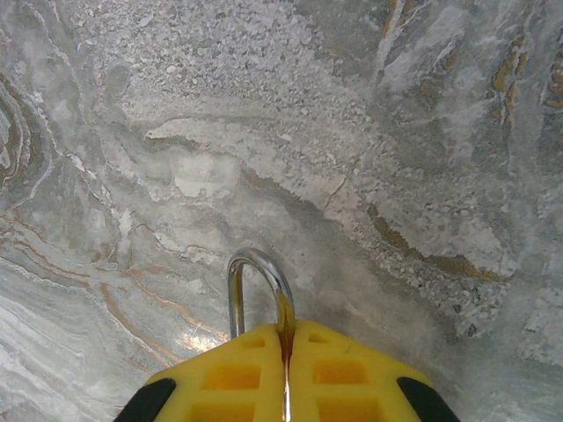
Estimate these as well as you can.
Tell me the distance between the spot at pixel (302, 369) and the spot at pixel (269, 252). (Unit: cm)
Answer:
roughly 4.6 cm
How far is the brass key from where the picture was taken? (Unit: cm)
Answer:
The camera can't see the brass key from here.
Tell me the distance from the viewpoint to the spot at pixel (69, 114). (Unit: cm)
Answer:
roughly 13.2 cm
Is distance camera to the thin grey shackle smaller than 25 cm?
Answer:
yep
